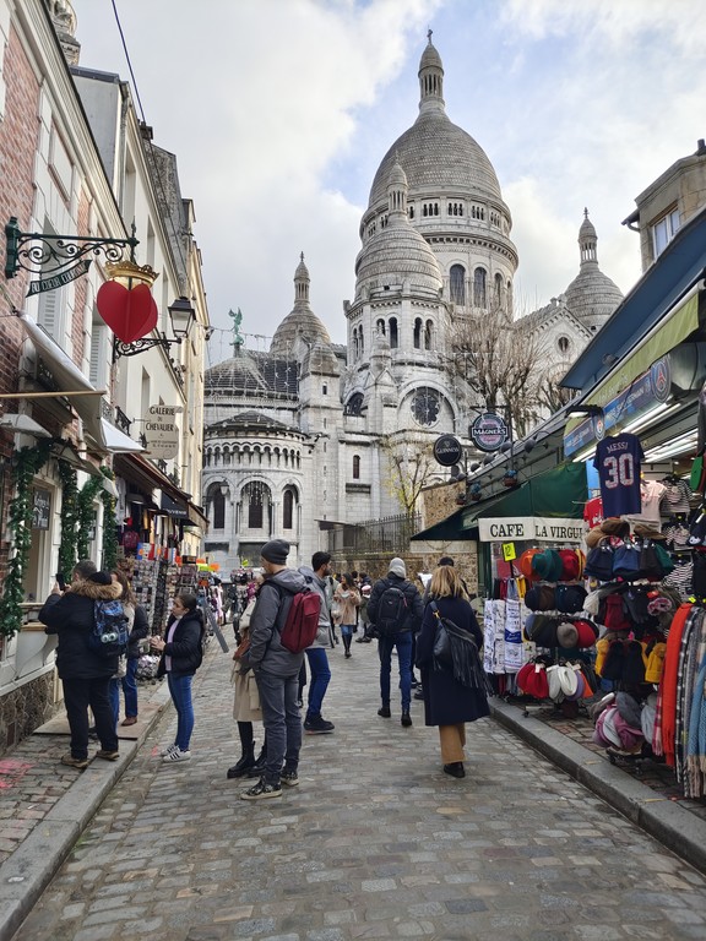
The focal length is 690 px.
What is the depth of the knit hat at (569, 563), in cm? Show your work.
Opposite edges: (570, 548), (570, 581)
Actual size ≈ 36.3 cm
Apparent size = 581 − 548 = 33 px
Distance = focal length × actual size / apparent size = 690 × 36.3 / 33 = 759.0 cm
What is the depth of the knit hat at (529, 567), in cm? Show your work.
Opposite edges: (530, 548), (530, 583)
Actual size ≈ 40.0 cm
Apparent size = 583 − 548 = 35 px
Distance = focal length × actual size / apparent size = 690 × 40.0 / 35 = 788.6 cm
